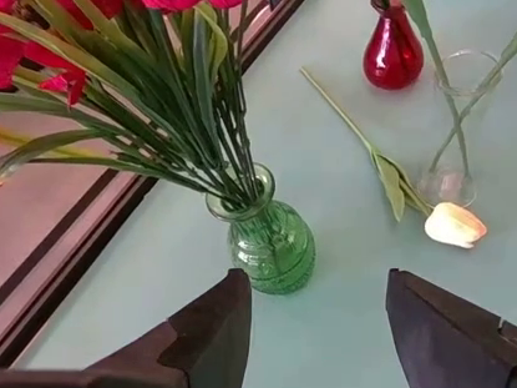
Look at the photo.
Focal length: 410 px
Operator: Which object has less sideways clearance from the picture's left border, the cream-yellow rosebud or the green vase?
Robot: the green vase
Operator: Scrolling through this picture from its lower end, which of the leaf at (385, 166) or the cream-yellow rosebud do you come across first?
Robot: the cream-yellow rosebud
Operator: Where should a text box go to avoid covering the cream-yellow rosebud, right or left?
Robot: left
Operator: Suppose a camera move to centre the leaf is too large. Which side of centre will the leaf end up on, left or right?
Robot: left
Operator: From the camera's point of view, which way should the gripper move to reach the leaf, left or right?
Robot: right
